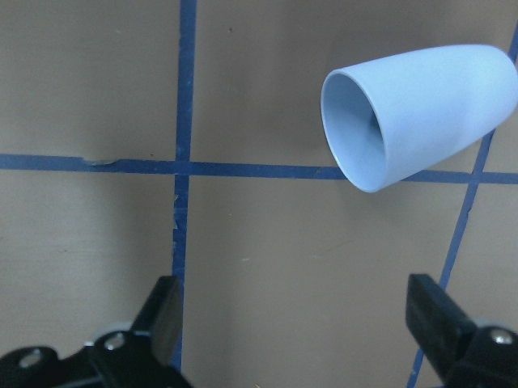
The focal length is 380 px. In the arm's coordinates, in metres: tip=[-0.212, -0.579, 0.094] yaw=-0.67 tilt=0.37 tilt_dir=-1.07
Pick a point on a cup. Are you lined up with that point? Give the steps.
Cup: pixel (400, 112)
Where the gripper would land: (230, 198)
Error right in the picture ≈ 0.084 m
Error up in the picture ≈ 0.059 m
Picture right, in the arm's axes = (cos(yaw), sin(yaw)) = (cos(-0.67), sin(-0.67)) = (0.784, -0.621)
Picture up, in the arm's axes = (-sin(yaw), cos(yaw)) = (0.621, 0.784)
Move = error right × picture right + error up × picture up = 0.084 × (0.784, -0.621) + 0.059 × (0.621, 0.784) = (0.102, -0.006) m
Goal = tip + move = (-0.212, -0.579) + (0.102, -0.006) = (-0.110, -0.585) m
Length of the move = √(0.102² + (-0.006)²) = 0.102 m
Lined up (within 0.02 m)? 0.102 ≥ 0.02, so no
